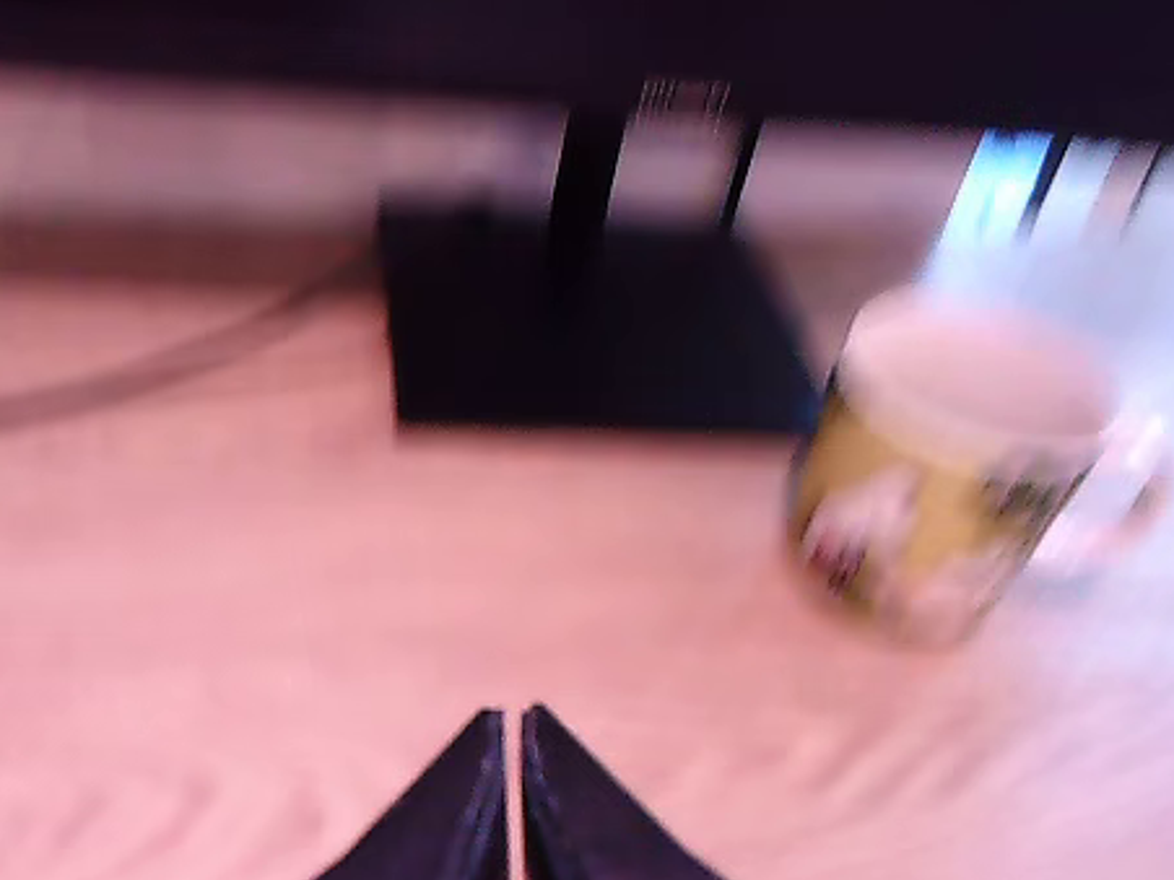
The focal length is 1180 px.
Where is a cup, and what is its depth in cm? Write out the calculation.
Pixel: (902, 541)
Edge pixels: (912, 639), (1045, 323)
Apparent size = sqrt((1045 - 912)^2 + (639 - 323)^2) = 343 px
Actual size ≈ 11.2 cm
Depth = focal length * actual size / apparent size = 1180 * 11.2 / 343 = 38.5 cm
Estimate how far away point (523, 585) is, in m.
0.381
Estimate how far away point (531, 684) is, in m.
0.350
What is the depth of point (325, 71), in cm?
38.0
